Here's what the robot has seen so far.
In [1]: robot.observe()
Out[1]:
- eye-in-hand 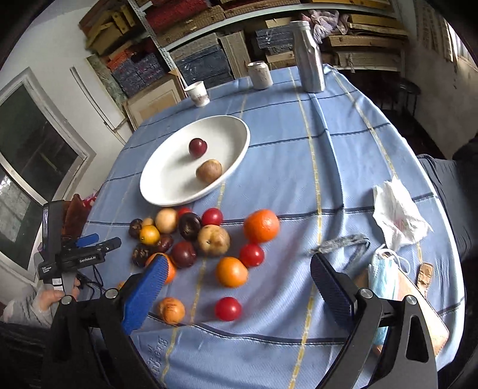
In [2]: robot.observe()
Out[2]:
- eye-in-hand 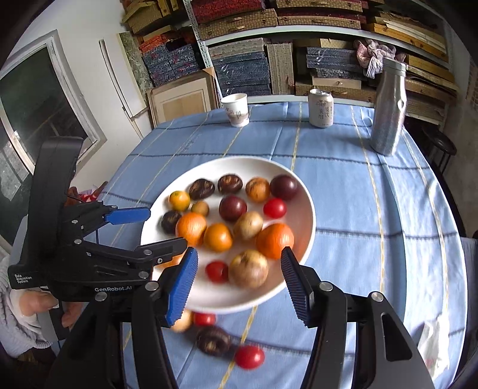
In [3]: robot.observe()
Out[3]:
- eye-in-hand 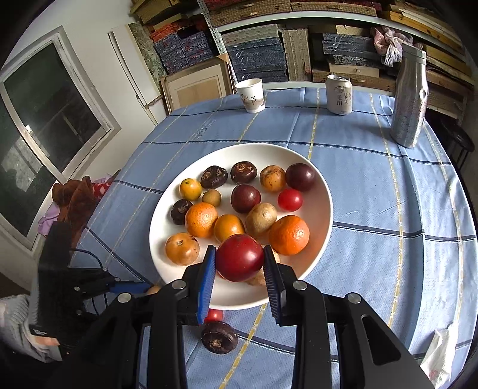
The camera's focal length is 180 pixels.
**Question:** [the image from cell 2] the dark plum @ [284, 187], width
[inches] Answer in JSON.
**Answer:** {"estimate_in": 1.6}

